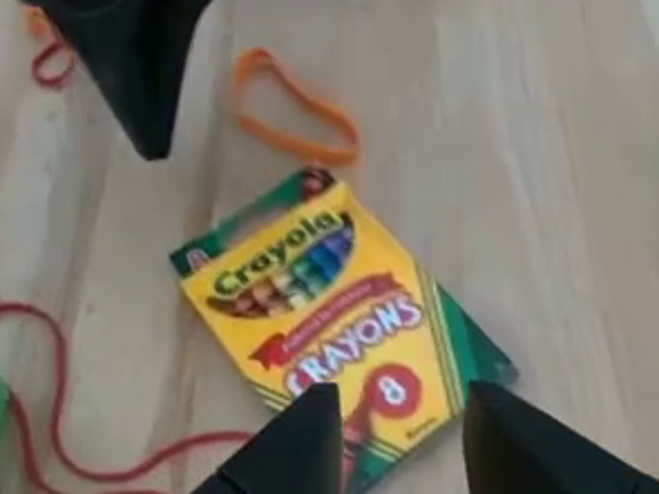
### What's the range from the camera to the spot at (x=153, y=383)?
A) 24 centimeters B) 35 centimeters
A

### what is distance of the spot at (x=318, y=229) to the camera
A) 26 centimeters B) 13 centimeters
A

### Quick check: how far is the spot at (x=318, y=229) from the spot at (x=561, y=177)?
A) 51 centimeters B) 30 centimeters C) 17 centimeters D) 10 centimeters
D

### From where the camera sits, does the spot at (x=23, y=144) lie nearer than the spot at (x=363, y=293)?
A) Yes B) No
B

